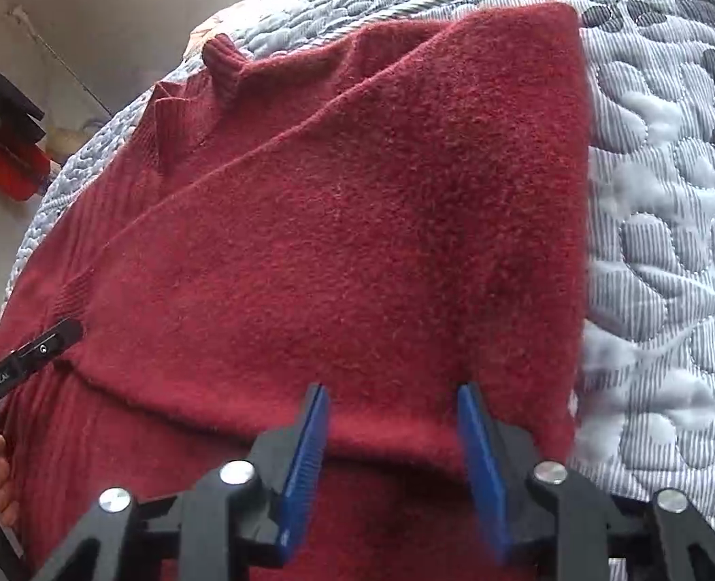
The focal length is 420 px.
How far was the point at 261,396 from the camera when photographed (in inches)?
6.12

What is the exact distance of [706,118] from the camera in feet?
0.338

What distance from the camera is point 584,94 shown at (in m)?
0.119

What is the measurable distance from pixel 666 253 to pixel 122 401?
0.267m

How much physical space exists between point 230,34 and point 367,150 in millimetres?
270

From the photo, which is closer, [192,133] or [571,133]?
[571,133]

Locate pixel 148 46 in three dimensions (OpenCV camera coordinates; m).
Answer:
(-1.168, -1.314, 1.787)

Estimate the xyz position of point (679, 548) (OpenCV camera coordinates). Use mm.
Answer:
(55, 46, 46)

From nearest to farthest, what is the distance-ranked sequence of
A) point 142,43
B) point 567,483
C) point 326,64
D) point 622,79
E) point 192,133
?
point 567,483 < point 622,79 < point 326,64 < point 192,133 < point 142,43

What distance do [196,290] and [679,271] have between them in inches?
8.36

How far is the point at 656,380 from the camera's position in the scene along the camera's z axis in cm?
9.9

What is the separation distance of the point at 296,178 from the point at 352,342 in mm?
90

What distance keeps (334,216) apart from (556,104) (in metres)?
0.097

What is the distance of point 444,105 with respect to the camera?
0.137m

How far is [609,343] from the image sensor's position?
0.360ft

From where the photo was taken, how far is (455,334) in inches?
4.82

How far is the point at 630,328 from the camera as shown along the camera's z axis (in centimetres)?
10.7

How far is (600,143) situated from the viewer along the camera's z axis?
0.400 feet

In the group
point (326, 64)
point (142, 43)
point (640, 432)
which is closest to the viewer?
point (640, 432)

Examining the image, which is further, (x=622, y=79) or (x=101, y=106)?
(x=101, y=106)

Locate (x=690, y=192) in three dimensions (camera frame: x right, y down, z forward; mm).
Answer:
(110, -34, 104)

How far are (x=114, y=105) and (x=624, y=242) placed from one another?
2.868 m

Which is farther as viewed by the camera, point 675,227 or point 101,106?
point 101,106
